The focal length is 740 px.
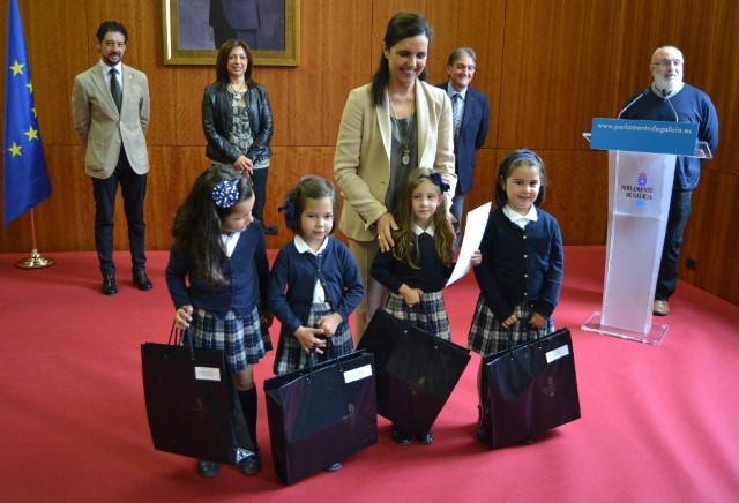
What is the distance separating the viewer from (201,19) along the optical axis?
554 centimetres

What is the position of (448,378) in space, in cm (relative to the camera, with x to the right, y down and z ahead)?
(29, 47, 271)

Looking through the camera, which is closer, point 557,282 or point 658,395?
point 557,282

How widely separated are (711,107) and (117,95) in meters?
3.69

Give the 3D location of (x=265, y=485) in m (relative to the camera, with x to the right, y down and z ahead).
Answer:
(-0.37, 0.83, 2.63)

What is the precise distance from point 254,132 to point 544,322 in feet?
8.93

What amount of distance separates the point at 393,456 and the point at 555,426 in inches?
26.5

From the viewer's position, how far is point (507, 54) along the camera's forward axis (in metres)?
6.00

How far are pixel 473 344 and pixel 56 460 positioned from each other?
5.51 ft

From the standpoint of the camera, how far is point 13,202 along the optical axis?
5168mm

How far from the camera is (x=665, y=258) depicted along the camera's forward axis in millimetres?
4695

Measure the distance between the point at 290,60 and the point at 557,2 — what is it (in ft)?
7.17

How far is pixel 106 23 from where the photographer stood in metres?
4.59

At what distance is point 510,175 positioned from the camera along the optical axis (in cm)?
292

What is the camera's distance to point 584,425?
3137 millimetres

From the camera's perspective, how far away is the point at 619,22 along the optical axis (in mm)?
6012

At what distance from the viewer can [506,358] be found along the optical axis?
8.97ft

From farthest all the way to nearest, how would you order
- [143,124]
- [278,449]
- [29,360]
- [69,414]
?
1. [143,124]
2. [29,360]
3. [69,414]
4. [278,449]

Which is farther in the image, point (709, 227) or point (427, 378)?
point (709, 227)

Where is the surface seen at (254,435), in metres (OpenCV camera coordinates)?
(-0.44, 0.70, 2.83)

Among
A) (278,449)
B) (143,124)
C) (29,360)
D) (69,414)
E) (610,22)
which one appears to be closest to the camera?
(278,449)

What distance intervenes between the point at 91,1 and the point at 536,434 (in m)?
4.45

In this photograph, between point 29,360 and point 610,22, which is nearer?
point 29,360
